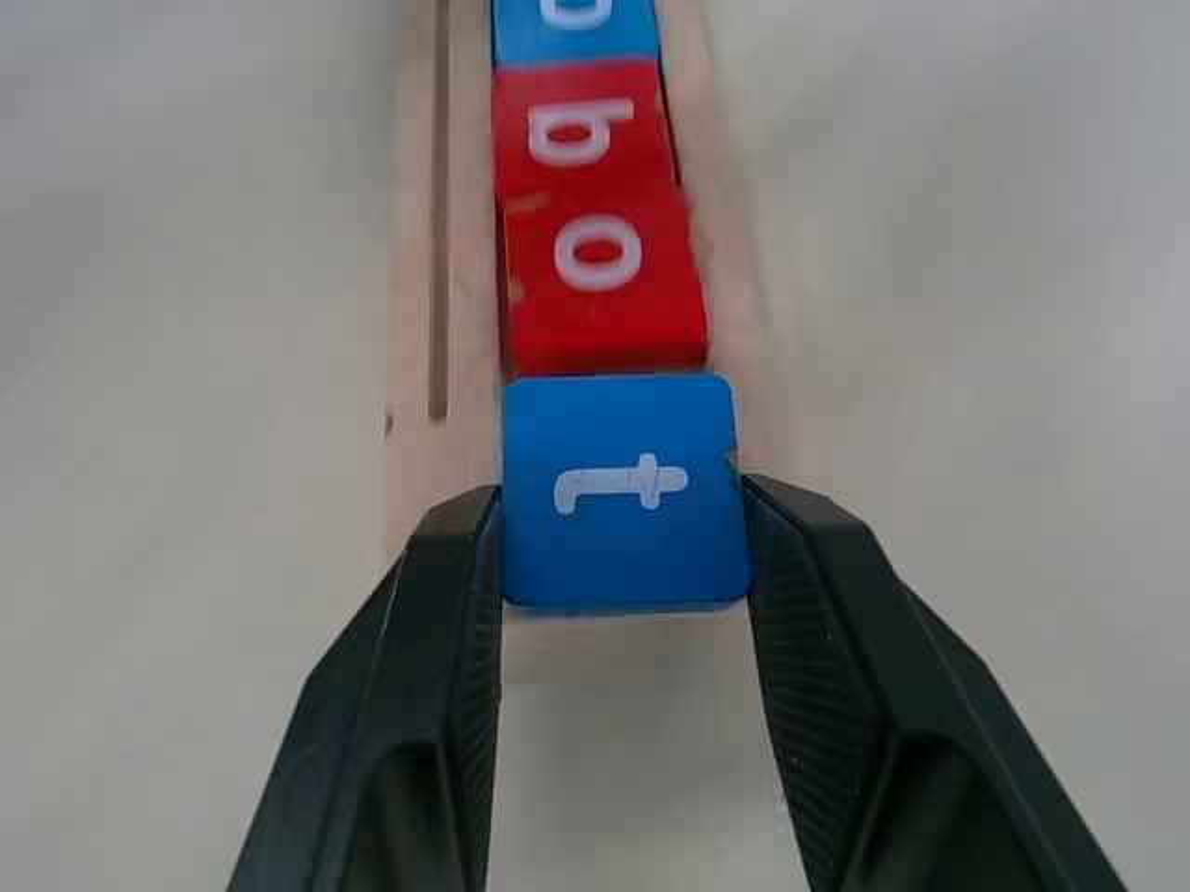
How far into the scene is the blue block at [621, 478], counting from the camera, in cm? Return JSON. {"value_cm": 9.5}
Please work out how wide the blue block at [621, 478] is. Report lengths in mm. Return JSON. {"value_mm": 31}
